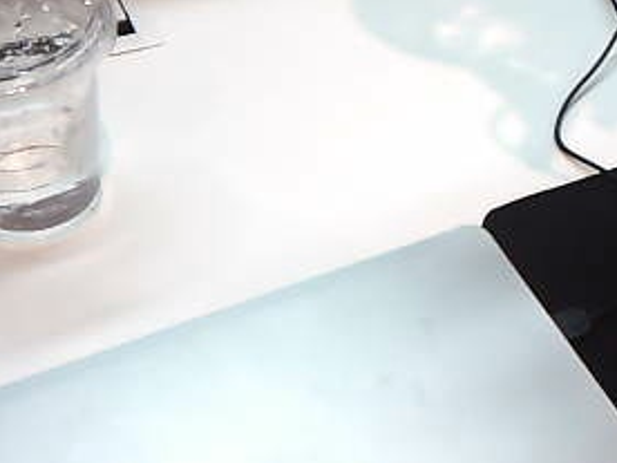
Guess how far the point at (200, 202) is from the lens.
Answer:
0.52 m
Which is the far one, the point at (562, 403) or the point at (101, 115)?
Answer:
the point at (101, 115)
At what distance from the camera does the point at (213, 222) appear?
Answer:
0.51 m
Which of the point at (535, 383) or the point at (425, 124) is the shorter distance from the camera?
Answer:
the point at (535, 383)
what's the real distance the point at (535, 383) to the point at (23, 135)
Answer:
0.24 m
